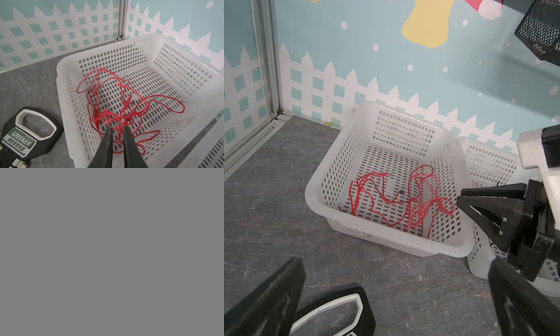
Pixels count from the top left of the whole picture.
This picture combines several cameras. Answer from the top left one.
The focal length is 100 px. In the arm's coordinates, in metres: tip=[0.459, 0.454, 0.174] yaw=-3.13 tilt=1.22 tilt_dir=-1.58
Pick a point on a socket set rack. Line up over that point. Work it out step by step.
Socket set rack: pixel (20, 137)
Where the gripper would land: (112, 155)
Error right in the image: about -0.201 m
Error up in the image: about 0.028 m
Image right, in the arm's axes = (cos(yaw), sin(yaw)) = (cos(-3.13), sin(-3.13)) = (-1.000, -0.012)
Image up, in the arm's axes = (-sin(yaw), cos(yaw)) = (0.012, -1.000)
Move = error right * image right + error up * image up = -0.201 * (-1.000, -0.012) + 0.028 * (0.012, -1.000) = (0.201, -0.026) m
New position = tip + move = (0.459, 0.454) + (0.201, -0.026) = (0.660, 0.428) m
Length of the move = sqrt(0.201^2 + (-0.026)^2) = 0.203 m
Lined up to begin with (within 0.02 m)? 0.203 >= 0.02, so no
